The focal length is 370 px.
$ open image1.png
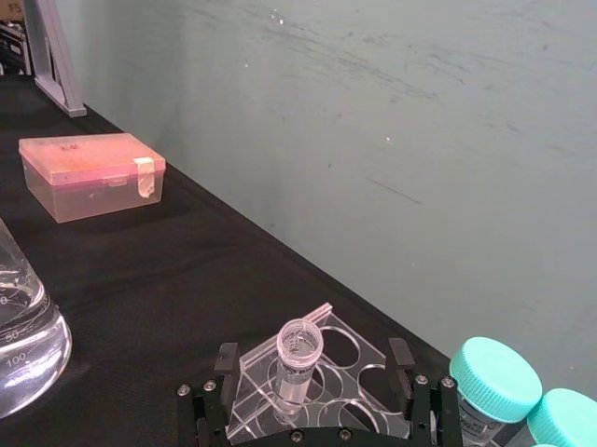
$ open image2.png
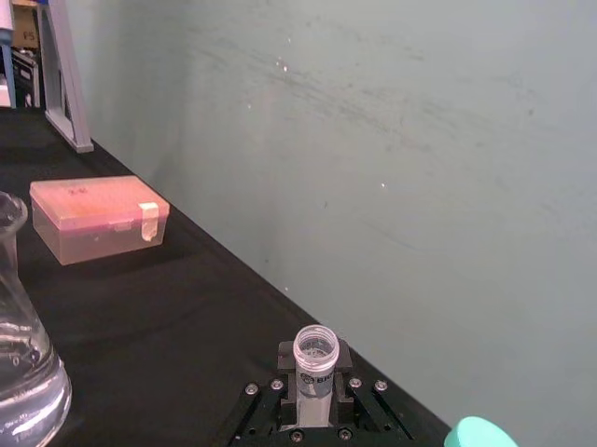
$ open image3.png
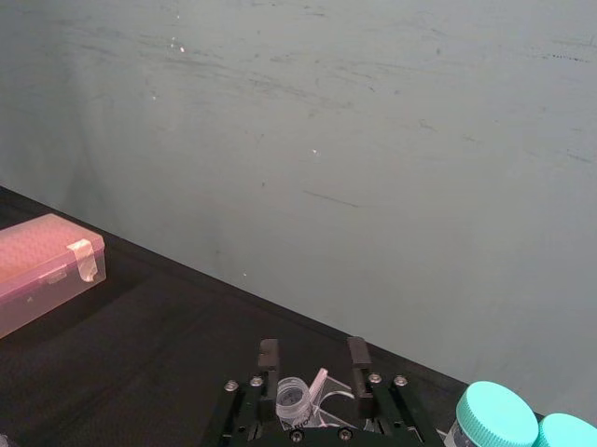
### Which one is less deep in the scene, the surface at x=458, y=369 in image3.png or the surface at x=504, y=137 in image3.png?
The surface at x=504, y=137 in image3.png is nearer.

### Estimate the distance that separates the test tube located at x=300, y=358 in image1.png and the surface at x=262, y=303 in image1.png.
It's about 19.8 centimetres.

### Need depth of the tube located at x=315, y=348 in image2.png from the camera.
Roughly 14.9 centimetres from the viewpoint.

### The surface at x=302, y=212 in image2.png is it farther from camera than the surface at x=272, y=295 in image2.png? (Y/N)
Y

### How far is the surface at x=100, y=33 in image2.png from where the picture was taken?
118.0 centimetres.

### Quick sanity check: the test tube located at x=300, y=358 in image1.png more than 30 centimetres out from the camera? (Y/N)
N

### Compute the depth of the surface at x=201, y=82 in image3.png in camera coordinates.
Depth: 72.8 centimetres.

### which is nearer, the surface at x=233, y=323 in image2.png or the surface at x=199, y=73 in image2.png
Looks like the surface at x=233, y=323 in image2.png.

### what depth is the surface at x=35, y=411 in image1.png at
Depth: 20.7 centimetres.

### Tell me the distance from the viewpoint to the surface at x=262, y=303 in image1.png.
Approximately 33.1 centimetres.

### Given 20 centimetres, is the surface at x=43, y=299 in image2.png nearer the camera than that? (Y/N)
N

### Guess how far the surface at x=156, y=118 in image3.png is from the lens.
I'd estimate 80.6 centimetres.

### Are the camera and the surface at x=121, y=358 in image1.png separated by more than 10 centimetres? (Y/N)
Y

